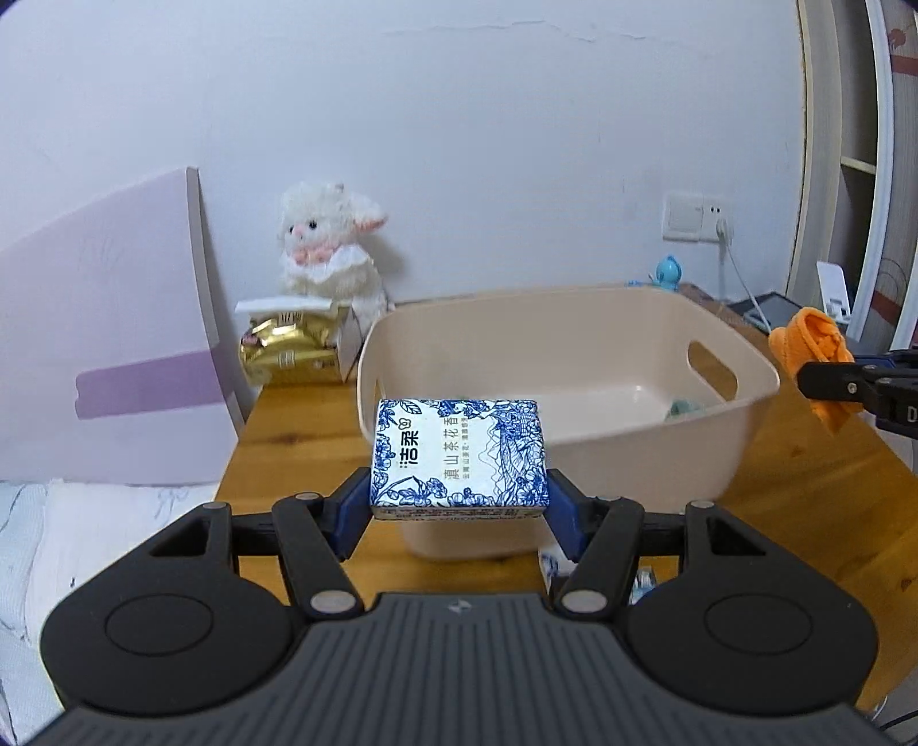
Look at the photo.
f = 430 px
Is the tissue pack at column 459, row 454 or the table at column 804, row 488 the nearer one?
From the camera's viewpoint, the closer of the tissue pack at column 459, row 454 and the table at column 804, row 488 is the tissue pack.
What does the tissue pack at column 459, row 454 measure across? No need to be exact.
Side to side, the width of the tissue pack at column 459, row 454 is about 59 millimetres.
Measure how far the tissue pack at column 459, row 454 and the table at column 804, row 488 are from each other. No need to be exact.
The segment joining the tissue pack at column 459, row 454 and the table at column 804, row 488 has a length of 361 millimetres.
